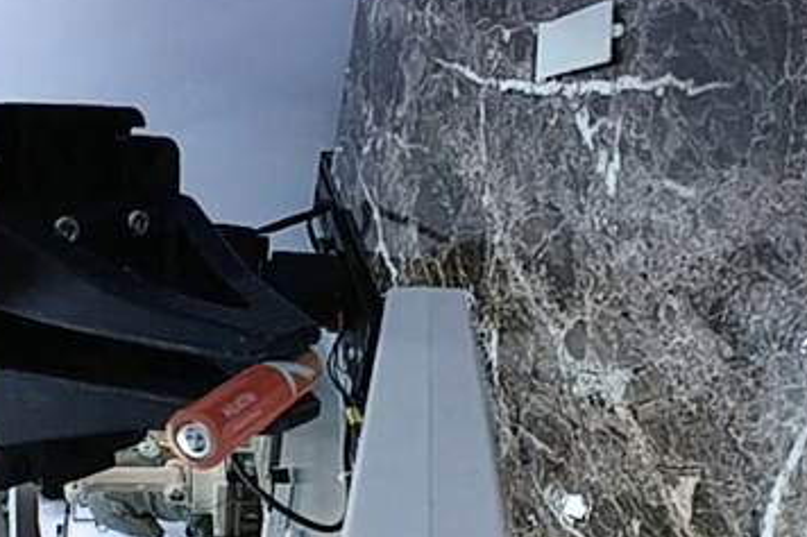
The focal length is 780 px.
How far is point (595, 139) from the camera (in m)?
0.29
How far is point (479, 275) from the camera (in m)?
0.39
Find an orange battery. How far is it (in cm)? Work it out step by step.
Location: (241, 411)
Endpoints: (231, 379), (263, 434)
Size in the image = √((263 - 231)² + (434 - 379)²) = 64 px
Real size ≈ 1.1 cm
Depth = focal length × real size / size in the image = 780 × 1.1 / 64 = 13.4 cm
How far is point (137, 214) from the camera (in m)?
0.18
